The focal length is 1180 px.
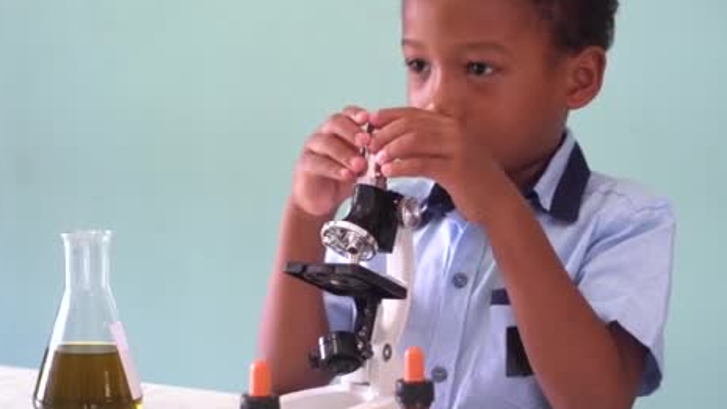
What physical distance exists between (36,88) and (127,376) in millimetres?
1762

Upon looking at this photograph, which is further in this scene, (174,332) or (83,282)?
(174,332)

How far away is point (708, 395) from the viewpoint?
6.66 feet

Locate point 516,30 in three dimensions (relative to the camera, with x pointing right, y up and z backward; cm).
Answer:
(17, 19, -132)

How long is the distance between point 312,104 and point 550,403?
1279 millimetres

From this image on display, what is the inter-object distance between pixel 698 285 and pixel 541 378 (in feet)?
3.05

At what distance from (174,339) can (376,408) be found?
162cm

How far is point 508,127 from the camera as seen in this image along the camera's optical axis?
1316 millimetres

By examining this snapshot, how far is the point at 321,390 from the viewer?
1062 mm

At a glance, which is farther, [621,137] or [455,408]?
[621,137]

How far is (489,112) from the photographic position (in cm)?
130

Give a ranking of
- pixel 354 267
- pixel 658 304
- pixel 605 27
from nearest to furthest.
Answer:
pixel 354 267 < pixel 658 304 < pixel 605 27

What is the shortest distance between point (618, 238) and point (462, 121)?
213 millimetres

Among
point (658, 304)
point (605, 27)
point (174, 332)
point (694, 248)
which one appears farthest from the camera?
point (174, 332)

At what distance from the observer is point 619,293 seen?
123 cm

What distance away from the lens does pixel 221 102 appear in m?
2.49

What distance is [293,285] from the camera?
1.30m

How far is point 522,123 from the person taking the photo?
4.35ft

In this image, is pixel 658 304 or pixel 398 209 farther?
pixel 658 304

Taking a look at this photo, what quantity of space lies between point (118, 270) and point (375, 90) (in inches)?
29.5

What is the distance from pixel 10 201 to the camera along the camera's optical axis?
9.06 feet

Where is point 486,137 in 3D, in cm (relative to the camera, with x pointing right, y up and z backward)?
(14, 7, -131)

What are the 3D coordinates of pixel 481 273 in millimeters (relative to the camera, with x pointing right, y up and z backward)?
(134, -78, -1343)
